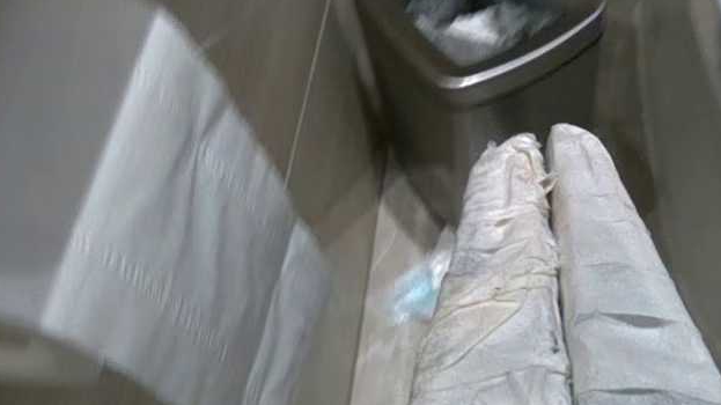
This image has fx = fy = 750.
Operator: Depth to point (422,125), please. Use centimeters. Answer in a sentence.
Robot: Point (422,125) lies at roughly 72.6 centimeters from the camera.
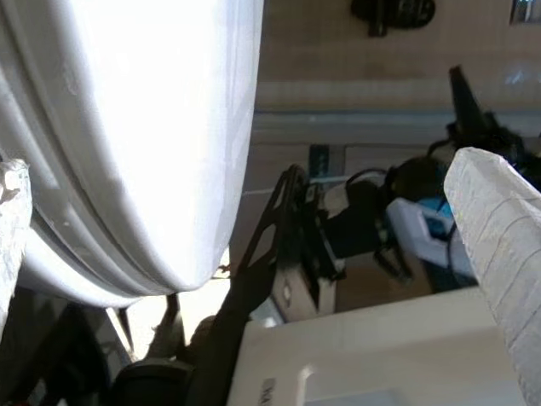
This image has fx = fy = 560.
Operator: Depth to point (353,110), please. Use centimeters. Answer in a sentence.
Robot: Point (353,110) lies at roughly 132.2 centimeters from the camera.
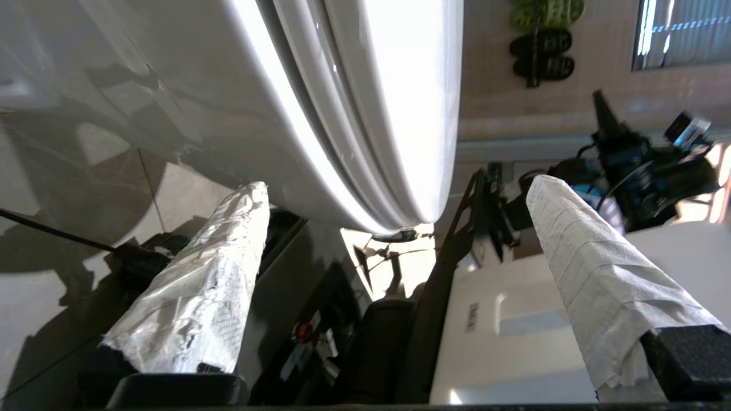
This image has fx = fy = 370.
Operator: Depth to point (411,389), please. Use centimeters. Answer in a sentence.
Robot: Point (411,389) lies at roughly 35.8 centimeters from the camera.
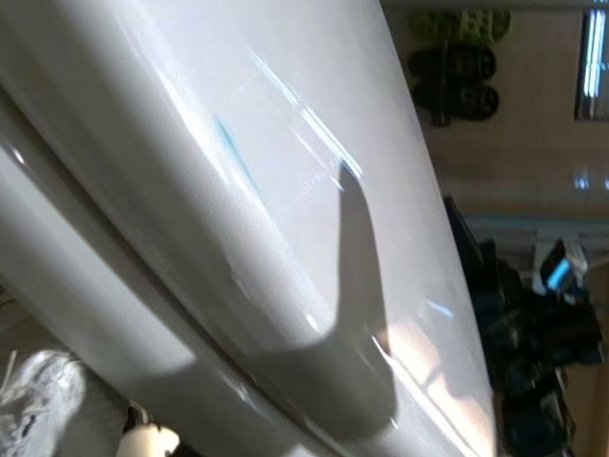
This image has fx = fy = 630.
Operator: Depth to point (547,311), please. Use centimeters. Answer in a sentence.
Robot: Point (547,311) lies at roughly 56.9 centimeters from the camera.
